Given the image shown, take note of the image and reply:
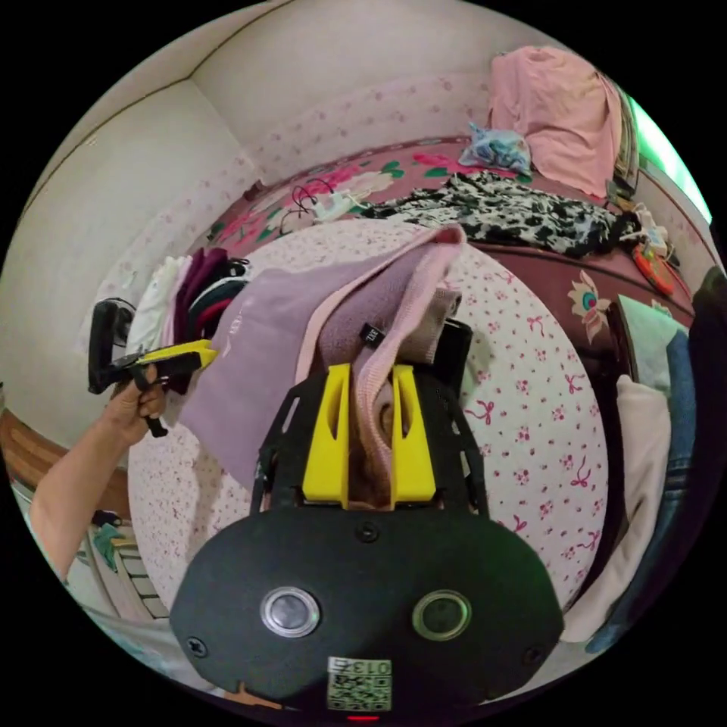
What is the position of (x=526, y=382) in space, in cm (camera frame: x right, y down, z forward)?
(18.1, 1.5, 19.6)

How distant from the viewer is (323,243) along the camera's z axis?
0.459 meters

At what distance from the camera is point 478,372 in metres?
0.222

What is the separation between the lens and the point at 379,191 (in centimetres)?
70.9

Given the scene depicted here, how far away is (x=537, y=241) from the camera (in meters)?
0.321

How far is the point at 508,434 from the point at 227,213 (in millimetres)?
2667

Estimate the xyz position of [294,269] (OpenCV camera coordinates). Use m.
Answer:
(-0.164, -0.232, 0.450)

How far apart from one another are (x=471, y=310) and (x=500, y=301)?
0.047 m

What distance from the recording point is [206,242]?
1.530 meters

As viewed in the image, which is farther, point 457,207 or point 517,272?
point 457,207

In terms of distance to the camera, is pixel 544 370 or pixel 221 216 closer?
pixel 544 370

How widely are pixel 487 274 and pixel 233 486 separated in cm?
51.0

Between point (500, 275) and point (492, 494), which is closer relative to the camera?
point (492, 494)

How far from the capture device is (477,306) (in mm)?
256

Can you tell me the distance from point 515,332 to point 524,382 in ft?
0.213

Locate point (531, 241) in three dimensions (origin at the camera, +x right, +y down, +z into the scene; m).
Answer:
(0.364, -0.276, 0.328)

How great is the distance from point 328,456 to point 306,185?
1.859 meters

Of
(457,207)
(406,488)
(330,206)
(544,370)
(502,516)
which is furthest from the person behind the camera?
(330,206)

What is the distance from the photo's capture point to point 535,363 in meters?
0.199

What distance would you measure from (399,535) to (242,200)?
2.807 m

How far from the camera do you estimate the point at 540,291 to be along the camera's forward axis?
0.959ft

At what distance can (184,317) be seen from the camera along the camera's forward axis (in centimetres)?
38.4

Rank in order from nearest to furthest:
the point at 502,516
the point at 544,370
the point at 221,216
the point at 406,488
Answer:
the point at 406,488, the point at 502,516, the point at 544,370, the point at 221,216
